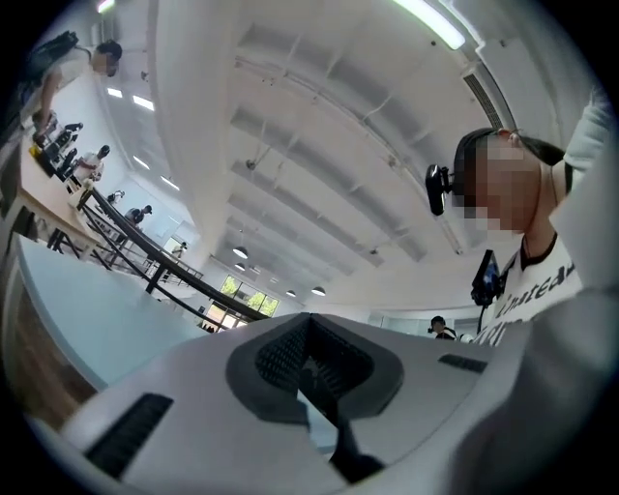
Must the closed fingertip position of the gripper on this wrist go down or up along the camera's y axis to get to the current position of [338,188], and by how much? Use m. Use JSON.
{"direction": "up", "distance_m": 1.261}

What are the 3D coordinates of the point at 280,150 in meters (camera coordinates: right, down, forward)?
(-0.592, -1.921, 2.614)

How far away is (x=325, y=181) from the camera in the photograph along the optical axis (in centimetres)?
281.3

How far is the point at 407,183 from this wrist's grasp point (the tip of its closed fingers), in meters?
2.550

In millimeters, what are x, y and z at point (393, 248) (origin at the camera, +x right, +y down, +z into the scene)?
(2509, 102, 4041)

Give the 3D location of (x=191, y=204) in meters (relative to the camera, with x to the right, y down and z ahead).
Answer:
(-3.466, -1.206, 3.520)

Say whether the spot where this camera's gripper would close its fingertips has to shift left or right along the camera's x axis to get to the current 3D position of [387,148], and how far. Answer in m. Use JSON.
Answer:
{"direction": "right", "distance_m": 1.016}

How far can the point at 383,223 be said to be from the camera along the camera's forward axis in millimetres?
3311

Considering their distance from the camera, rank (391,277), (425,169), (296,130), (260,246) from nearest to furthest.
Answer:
1. (425,169)
2. (296,130)
3. (391,277)
4. (260,246)

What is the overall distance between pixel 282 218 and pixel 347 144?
3.189m

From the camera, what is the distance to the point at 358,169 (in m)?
2.515

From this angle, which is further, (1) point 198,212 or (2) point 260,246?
(2) point 260,246

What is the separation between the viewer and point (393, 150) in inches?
63.08

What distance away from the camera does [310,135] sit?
2.281 metres

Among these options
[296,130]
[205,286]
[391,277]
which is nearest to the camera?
[205,286]

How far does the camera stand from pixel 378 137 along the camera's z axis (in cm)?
154.0

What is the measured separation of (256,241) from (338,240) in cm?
380.2

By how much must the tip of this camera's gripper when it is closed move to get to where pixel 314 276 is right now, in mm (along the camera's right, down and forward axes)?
(257, 1510, 7034)

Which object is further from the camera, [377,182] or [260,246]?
[260,246]

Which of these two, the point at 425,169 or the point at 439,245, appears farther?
the point at 439,245

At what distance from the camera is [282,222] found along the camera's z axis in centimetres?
504.7

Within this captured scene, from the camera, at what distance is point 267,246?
6.380m

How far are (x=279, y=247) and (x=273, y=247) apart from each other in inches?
12.13

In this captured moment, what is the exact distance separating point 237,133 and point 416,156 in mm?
3552

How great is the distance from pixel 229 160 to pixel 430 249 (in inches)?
234.37

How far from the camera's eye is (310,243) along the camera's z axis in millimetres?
5405

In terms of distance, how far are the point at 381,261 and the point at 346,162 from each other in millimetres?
3631
